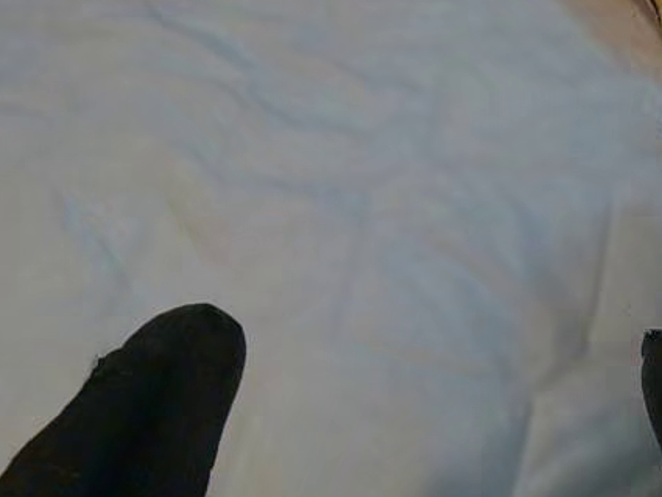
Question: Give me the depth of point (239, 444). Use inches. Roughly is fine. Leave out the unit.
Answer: 11

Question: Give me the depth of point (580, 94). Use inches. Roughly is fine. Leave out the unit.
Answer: 13

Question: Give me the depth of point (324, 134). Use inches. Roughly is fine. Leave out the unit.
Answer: 14

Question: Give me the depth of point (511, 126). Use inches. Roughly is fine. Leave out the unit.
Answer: 13

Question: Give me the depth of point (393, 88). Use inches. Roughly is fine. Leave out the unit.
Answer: 15

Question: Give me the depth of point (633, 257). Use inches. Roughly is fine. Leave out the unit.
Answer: 11

